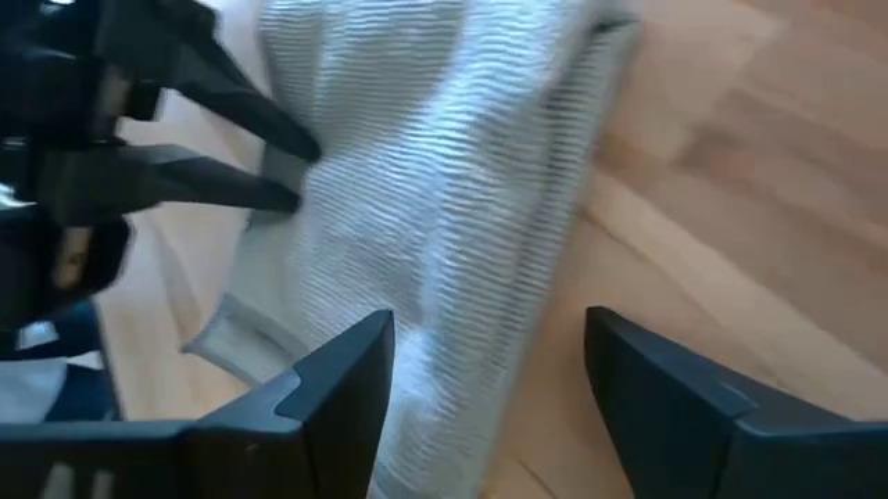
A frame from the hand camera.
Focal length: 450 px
Query: Need the left-right offset of the grey cloth at [448, 92] wrt the fingertips. Give it in cm. A rough figure will do.
Result: left: 1 cm
Query: How far in front of the end effector tip, along its axis, is the grey cloth at [448, 92] in cm? A rough figure will do.
Result: 4 cm
